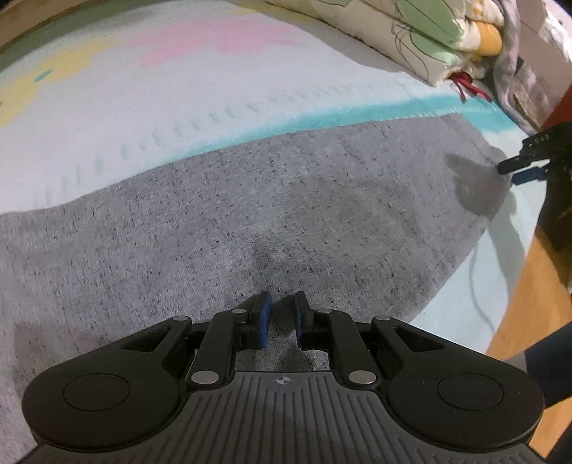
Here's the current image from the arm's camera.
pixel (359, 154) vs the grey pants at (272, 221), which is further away Pixel (359, 154), it's more distant.
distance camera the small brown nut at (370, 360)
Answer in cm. I don't see a small brown nut.
